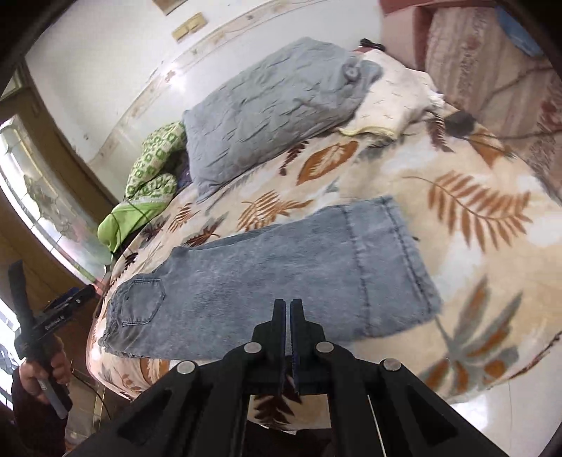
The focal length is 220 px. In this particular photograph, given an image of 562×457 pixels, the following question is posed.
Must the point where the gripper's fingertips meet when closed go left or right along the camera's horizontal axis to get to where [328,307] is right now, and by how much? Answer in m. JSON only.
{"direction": "right", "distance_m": 0.040}

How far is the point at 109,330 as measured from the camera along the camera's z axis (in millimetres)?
359

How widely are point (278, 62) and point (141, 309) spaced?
0.76m

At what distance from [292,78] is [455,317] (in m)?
0.62

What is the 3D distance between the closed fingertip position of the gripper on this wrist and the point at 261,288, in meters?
0.14

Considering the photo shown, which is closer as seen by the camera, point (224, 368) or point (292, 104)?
point (224, 368)

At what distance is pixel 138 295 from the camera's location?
0.38 meters

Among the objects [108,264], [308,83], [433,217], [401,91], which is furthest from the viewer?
[108,264]

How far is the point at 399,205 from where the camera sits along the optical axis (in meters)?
0.25

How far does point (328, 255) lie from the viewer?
249 millimetres

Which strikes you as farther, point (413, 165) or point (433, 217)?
point (413, 165)

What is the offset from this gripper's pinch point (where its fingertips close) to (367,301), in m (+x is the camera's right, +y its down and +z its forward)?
(0.072, 0.011, 0.050)

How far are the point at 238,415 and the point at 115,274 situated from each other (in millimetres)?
880

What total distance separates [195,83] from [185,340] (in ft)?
3.53

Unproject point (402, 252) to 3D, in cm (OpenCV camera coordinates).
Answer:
(11.9, 0.5, 19.5)

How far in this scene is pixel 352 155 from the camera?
1.324 ft

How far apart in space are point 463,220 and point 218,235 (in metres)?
0.43

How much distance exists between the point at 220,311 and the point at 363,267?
187 millimetres

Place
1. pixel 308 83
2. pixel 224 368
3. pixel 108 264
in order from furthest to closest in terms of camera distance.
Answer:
pixel 108 264
pixel 308 83
pixel 224 368

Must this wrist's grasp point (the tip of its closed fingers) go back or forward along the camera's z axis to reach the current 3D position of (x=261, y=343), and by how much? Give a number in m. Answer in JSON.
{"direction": "back", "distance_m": 0.047}

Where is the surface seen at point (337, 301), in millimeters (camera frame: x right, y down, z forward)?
(50, 50, 195)

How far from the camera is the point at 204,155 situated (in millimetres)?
587

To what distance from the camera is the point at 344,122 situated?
48.7 cm

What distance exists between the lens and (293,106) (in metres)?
0.46

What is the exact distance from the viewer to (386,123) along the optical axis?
0.35 metres

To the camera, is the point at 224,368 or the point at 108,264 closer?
the point at 224,368

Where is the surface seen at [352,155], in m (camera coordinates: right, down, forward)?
(0.140, -0.192, 0.403)
